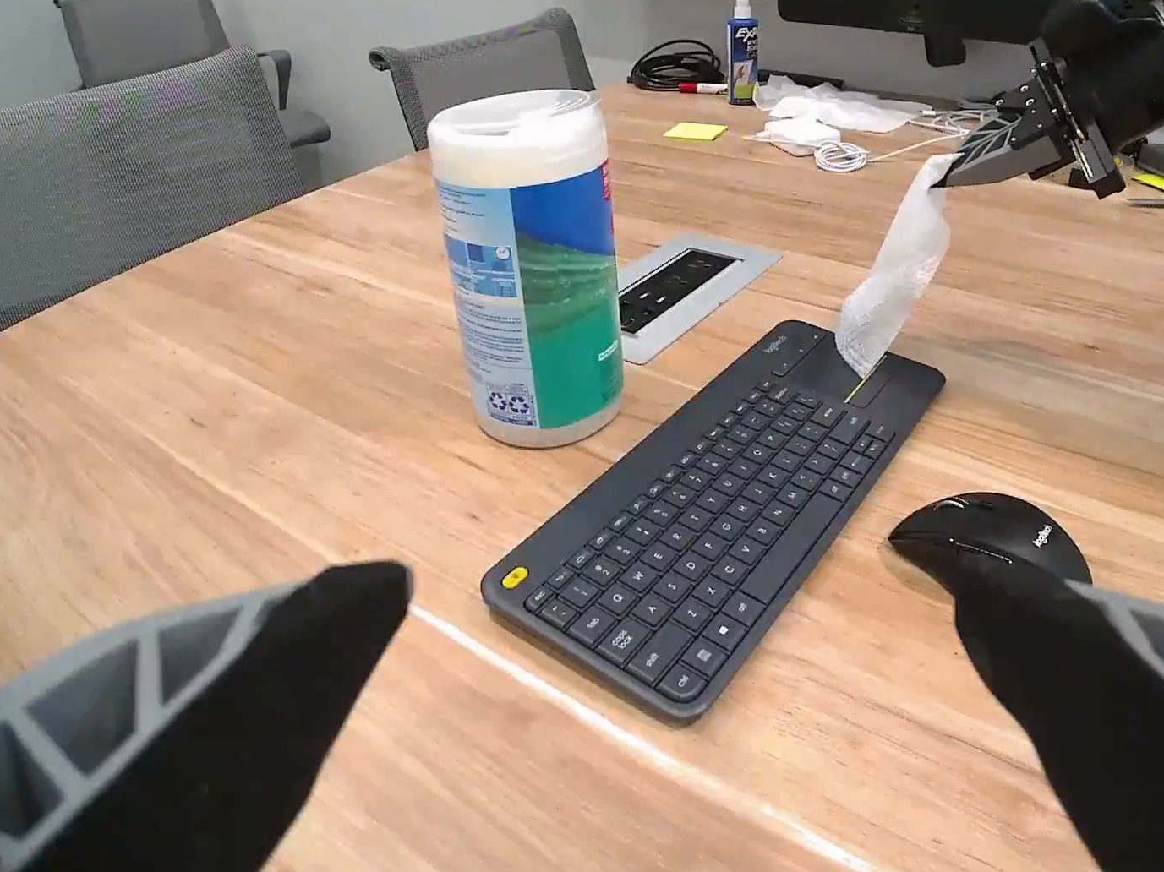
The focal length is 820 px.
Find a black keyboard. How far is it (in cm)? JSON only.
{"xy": [668, 567], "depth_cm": 43.1}
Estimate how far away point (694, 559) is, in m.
0.436
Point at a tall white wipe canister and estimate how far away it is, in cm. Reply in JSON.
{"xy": [518, 160], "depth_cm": 45.1}
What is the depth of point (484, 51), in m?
1.319
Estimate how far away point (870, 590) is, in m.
0.439
